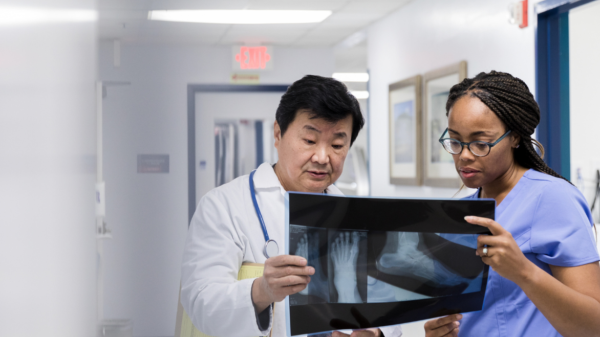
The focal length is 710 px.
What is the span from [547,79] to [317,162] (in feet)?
7.87

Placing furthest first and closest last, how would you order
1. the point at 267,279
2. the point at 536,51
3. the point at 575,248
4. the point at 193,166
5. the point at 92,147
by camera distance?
the point at 536,51 > the point at 575,248 > the point at 267,279 > the point at 193,166 > the point at 92,147

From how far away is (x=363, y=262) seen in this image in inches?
35.1

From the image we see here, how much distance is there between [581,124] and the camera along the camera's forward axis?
4.07 m

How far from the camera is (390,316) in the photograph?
3.02 ft

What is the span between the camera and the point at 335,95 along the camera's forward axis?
1.16 m

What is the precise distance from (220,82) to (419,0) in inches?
91.3

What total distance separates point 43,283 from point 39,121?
2.5 inches

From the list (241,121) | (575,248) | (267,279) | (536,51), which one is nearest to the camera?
(267,279)

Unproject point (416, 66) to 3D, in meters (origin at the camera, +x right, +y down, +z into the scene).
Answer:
(0.78, -0.68, 4.78)

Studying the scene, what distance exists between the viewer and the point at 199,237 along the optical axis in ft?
3.61

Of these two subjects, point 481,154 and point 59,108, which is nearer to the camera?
point 59,108

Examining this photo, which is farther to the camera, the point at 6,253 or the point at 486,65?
the point at 486,65

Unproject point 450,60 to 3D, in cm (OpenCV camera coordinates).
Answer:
(90, -64, 425)

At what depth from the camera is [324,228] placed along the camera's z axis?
2.82 ft

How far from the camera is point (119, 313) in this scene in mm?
434

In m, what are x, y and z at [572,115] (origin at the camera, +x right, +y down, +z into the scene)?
(1.57, -0.30, 4.07)

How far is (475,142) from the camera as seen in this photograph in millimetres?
1169

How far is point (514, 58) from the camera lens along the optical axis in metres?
3.47

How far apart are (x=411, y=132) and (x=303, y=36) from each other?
1.71m

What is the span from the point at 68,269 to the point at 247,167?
621cm

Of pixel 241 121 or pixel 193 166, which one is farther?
pixel 241 121

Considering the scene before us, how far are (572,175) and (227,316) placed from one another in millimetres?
3497
